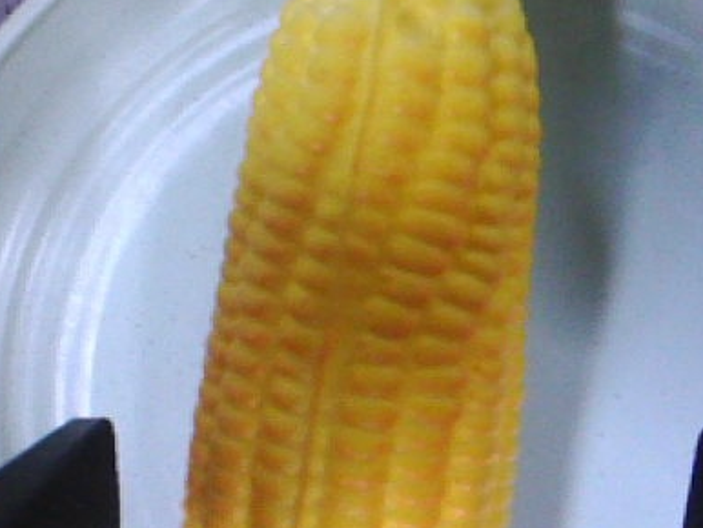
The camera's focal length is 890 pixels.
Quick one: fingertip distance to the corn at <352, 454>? 11 mm
